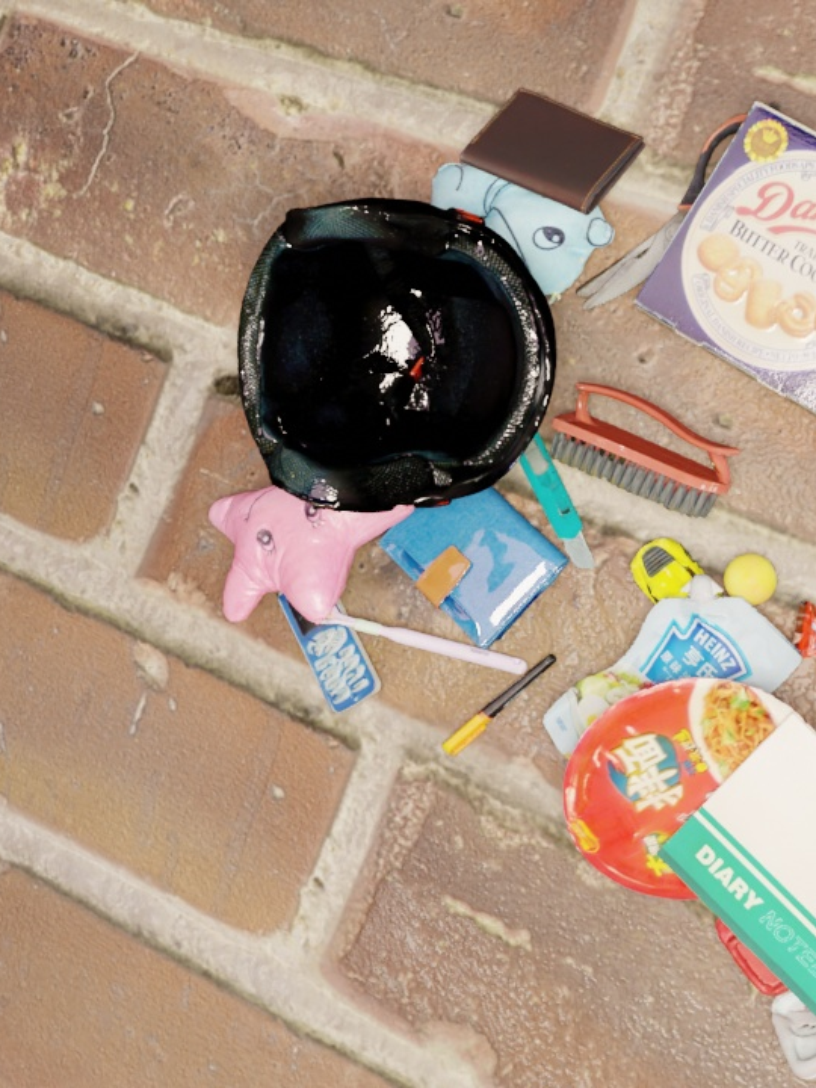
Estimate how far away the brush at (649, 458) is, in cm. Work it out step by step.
Edges: (557, 416), (727, 490)
Physical size across the view ≈ 14.7 cm
Apparent size = √((727 − 557)² + (490 − 416)²) = 185 px
Focal length ≈ 1390 px
Distance = focal length × physical size ÷ apparent size = 1390 × 14.7 ÷ 185 = 110.4 cm
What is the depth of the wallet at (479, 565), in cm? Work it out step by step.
Edges: (415, 510), (522, 614)
Physical size across the view ≈ 12.4 cm
Apparent size = √((522 − 415)² + (614 − 510)²) = 149 px
Distance = focal length × physical size ÷ apparent size = 1390 × 12.4 ÷ 149 = 115.7 cm
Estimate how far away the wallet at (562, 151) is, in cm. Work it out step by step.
Edges: (485, 123), (619, 179)
Physical size across the view ≈ 11.8 cm
Apparent size = √((619 − 485)² + (179 − 123)²) = 145 px
Distance = focal length × physical size ÷ apparent size = 1390 × 11.8 ÷ 145 = 113.1 cm
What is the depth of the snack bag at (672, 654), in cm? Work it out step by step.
Edges: (566, 756), (729, 596)
Physical size across the view ≈ 17.8 cm
Apparent size = √((729 − 566)² + (756 − 596)²) = 228 px
Distance = focal length × physical size ÷ apparent size = 1390 × 17.8 ÷ 228 = 108.5 cm
